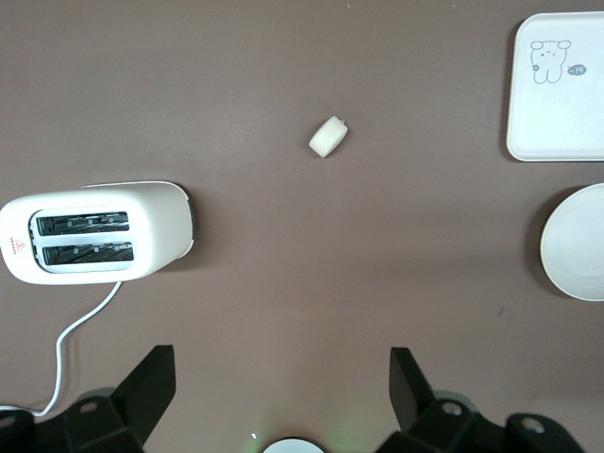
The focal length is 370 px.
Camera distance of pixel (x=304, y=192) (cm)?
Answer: ~62.5 cm
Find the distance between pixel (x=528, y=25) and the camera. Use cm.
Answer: ~55.9 cm
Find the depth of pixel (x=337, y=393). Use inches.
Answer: ~27.0 in
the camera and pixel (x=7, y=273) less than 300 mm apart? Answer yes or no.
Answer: no
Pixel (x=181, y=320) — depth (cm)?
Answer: ~67.5 cm
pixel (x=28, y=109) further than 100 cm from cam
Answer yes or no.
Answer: no
